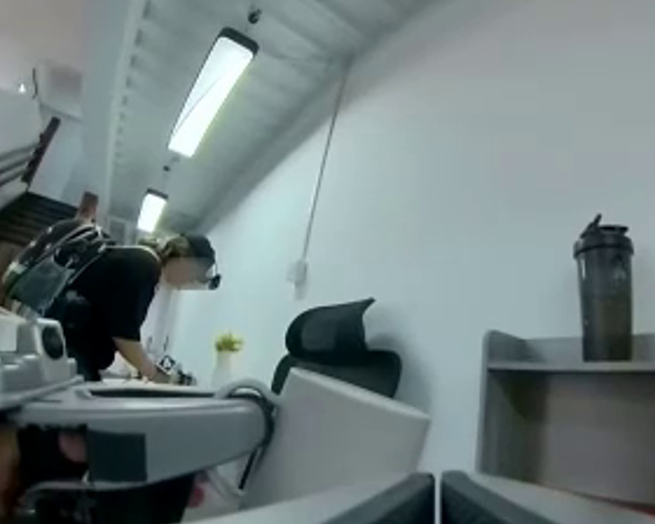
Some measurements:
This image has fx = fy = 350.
What's the front-to-back distance from the spot at (614, 368) to the spot at (225, 87), relative to the camera in feet? A rough figure will do. Format: JSON
Answer: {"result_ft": 5}
For the spot at (279, 40) and the spot at (506, 17), which is farther from the camera? Format: JSON
Answer: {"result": "spot at (279, 40)"}
What's the depth to the spot at (305, 249) in feet? A rough figure will do. Format: JSON
Answer: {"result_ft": 5}
